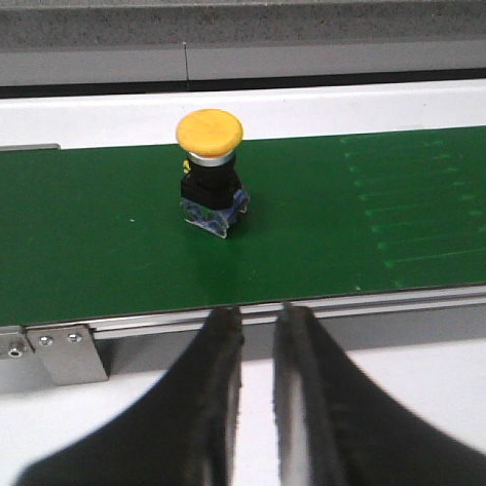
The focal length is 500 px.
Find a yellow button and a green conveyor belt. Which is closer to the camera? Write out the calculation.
Yellow button: at (208, 133), depth ~ 27.5 cm
Green conveyor belt: at (45, 235), depth ~ 32.5 cm
Depths: 27.5 < 32.5
Answer: yellow button
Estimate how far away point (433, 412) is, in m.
0.33
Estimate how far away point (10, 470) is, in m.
0.29
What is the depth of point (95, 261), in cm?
31.3
